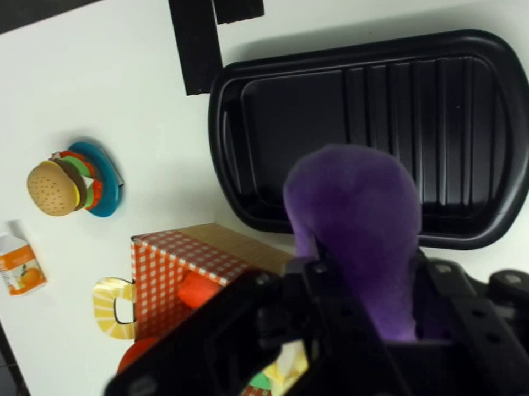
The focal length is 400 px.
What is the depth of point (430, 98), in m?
0.302
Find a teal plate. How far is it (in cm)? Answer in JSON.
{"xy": [111, 178], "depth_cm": 49.5}
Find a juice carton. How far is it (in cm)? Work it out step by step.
Pixel: (19, 264)
Endpoints: (3, 235), (30, 290)
Size in the image = sqrt((30 - 3)^2 + (290 - 235)^2) = 61 px
Actual size ≈ 9.8 cm
Distance = focal length * actual size / size in the image = 400 * 9.8 / 61 = 64.3 cm
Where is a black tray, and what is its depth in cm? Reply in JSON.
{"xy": [519, 137], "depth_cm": 27.0}
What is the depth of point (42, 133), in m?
0.542
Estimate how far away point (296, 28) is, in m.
0.335
